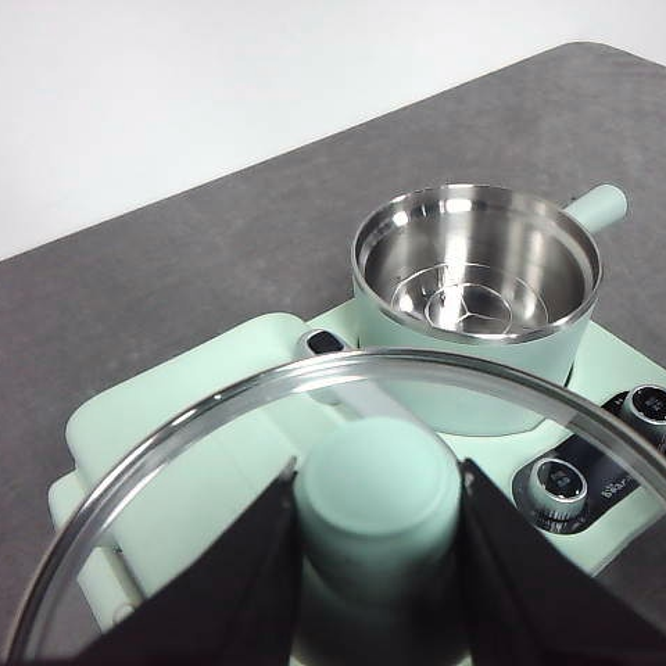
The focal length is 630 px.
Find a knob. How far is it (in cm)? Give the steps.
Location: (557, 484)
Edges: (557, 458), (557, 519)
Apparent size = 519 - 458 = 61 px
Physical size ≈ 3.4 cm
Distance = focal length × physical size / apparent size = 630 × 3.4 / 61 = 35.1 cm
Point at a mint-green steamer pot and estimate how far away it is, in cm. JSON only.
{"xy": [483, 271], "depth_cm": 46.0}
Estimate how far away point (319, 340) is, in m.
0.374
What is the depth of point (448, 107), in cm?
84.3
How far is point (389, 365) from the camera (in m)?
0.197
